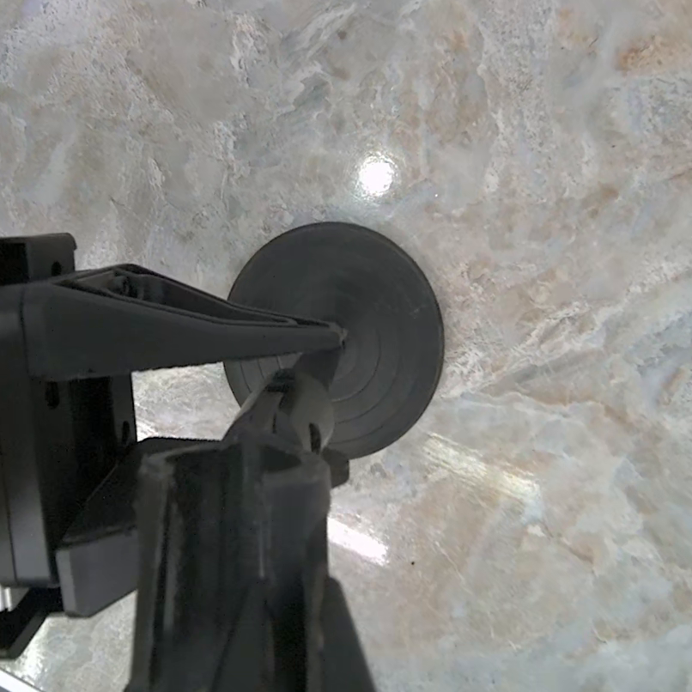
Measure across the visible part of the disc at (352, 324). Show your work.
True size ≈ 11.1 cm
Edges: (289, 231), (417, 419)
Apparent size = sqrt((417 - 289)^2 + (419 - 231)^2) = 227 px
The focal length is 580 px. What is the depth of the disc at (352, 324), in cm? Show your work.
Depth = focal length * true size / apparent size = 580 * 11.1 / 227 = 28.4 cm
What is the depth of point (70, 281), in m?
0.150
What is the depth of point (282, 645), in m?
0.078
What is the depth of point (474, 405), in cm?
29.7
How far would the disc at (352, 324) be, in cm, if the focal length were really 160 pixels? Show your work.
Depth = focal length * true size / apparent size = 160 * 11.1 / 227 = 7.8 cm
